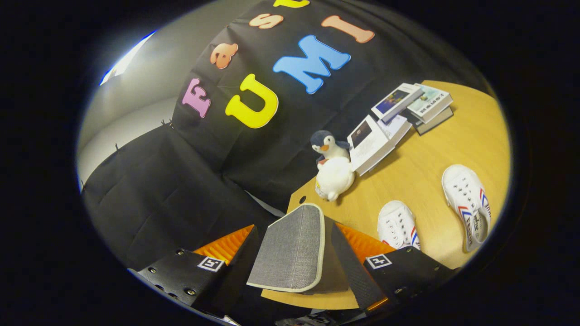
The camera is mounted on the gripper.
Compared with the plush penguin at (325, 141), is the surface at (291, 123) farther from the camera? Yep.
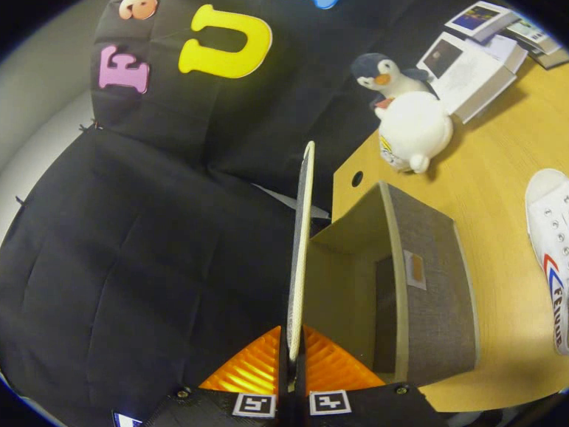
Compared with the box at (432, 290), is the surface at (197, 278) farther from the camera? Yep.
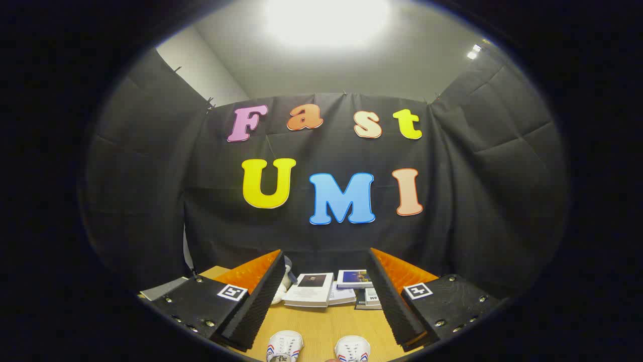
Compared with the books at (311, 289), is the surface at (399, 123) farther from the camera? Yep.
